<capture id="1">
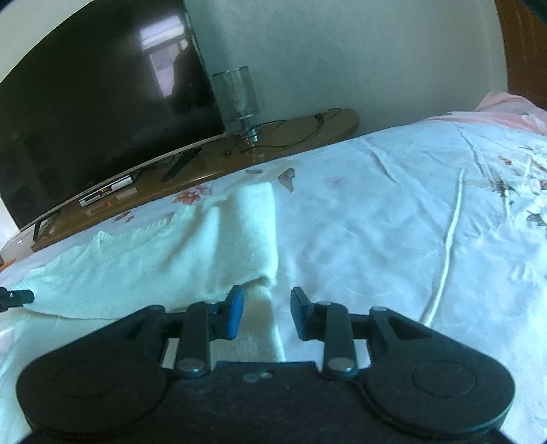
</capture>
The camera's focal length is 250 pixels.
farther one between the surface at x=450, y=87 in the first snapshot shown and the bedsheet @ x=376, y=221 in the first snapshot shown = the surface at x=450, y=87 in the first snapshot shown
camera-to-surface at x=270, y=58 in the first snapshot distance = 83.8 centimetres
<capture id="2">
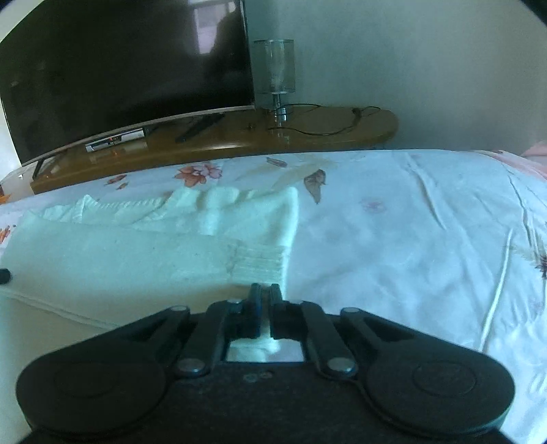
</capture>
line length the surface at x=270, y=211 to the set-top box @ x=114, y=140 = 80.9 centimetres
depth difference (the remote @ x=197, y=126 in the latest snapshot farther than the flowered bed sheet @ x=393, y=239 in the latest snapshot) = 52.1 centimetres
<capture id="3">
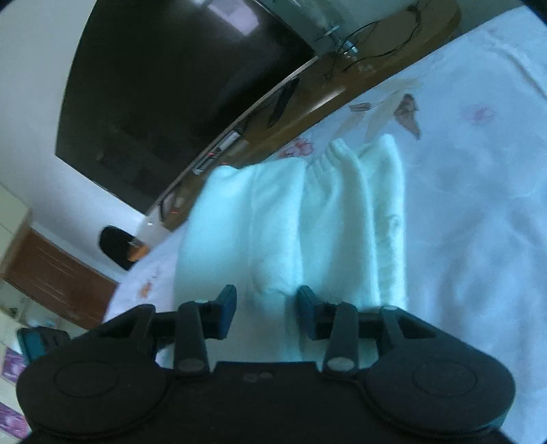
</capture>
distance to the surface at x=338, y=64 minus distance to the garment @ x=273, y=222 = 40.8 centimetres
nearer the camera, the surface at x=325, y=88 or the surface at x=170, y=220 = the surface at x=325, y=88
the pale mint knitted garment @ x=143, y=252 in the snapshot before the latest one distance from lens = 20.2 centimetres
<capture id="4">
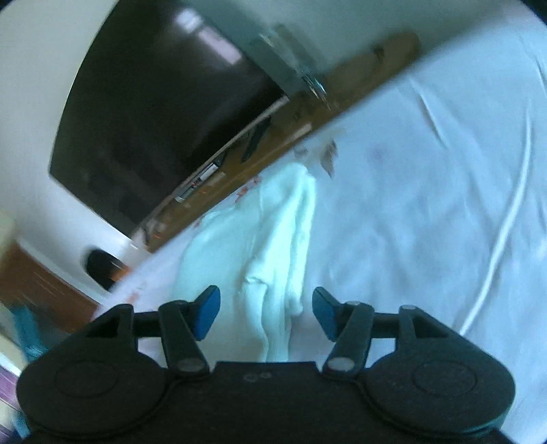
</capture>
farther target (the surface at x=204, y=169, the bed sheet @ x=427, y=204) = the surface at x=204, y=169
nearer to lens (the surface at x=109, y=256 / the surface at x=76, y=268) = the surface at x=109, y=256
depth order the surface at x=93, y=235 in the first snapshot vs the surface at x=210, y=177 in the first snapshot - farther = the surface at x=210, y=177 in the first snapshot
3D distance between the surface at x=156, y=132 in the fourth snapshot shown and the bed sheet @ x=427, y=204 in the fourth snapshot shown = 91.8 centimetres
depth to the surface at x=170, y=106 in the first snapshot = 69.1 centimetres
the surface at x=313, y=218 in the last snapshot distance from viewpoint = 24.2 centimetres
